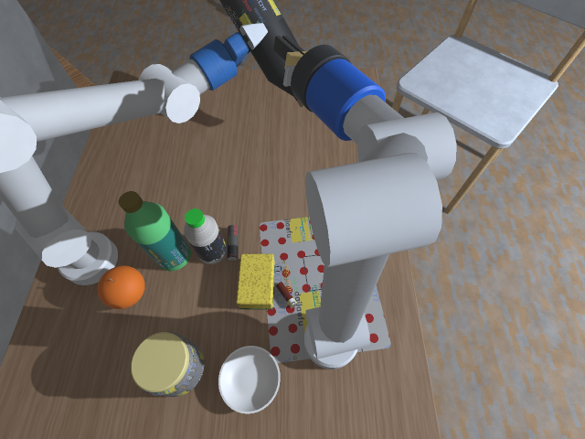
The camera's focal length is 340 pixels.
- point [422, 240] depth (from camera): 231 mm
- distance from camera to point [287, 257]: 674 mm
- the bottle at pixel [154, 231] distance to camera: 540 mm
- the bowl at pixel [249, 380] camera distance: 566 mm
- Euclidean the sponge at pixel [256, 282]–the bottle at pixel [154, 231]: 191 mm
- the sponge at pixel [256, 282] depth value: 609 mm
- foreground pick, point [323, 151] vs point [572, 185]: Point [323, 151]
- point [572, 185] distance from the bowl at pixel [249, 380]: 1724 mm
